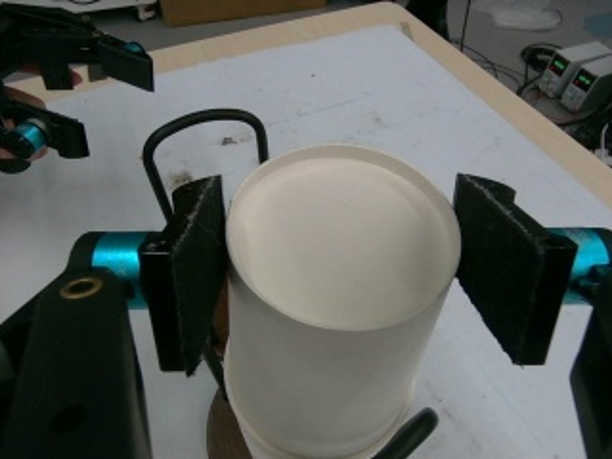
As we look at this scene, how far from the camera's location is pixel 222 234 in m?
0.103

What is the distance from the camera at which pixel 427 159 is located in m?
0.401

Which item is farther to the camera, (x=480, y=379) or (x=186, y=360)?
(x=480, y=379)

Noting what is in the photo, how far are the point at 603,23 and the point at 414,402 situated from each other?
8.174 feet

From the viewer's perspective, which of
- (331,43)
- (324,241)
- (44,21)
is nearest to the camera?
(324,241)

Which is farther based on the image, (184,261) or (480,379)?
(480,379)

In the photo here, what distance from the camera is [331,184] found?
0.367 feet

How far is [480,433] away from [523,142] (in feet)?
0.965

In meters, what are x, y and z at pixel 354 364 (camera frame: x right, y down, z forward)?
(0.011, 0.030, 0.094)

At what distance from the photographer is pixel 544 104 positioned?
1578 mm

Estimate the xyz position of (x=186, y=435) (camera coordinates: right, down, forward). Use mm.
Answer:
(-71, 123, 248)

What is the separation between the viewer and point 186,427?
0.820ft

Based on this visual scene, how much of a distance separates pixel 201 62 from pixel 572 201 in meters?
0.432

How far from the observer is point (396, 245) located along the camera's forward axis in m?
0.099

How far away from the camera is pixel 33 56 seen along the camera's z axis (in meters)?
0.261

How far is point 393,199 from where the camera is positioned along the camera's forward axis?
0.354 feet

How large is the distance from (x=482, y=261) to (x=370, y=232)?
0.026 m
